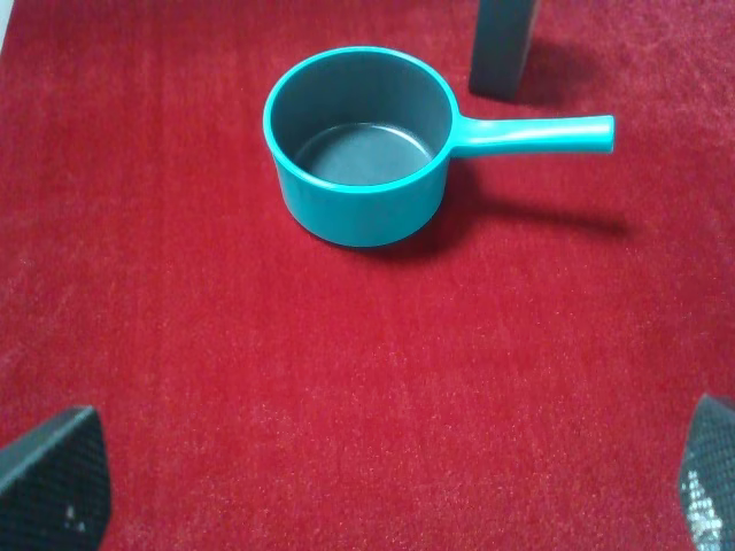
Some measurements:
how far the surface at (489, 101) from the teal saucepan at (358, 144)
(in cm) About 10.8 centimetres, straight-line.
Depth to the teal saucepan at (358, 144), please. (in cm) Roughly 48.0 centimetres from the viewpoint.
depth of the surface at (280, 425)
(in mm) Looks like 383 millimetres.
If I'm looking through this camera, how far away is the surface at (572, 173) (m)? Somewhere near 0.482 metres.
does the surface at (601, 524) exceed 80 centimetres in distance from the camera no
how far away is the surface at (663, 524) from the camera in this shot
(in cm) The surface at (663, 524) sits about 35.4 centimetres away.
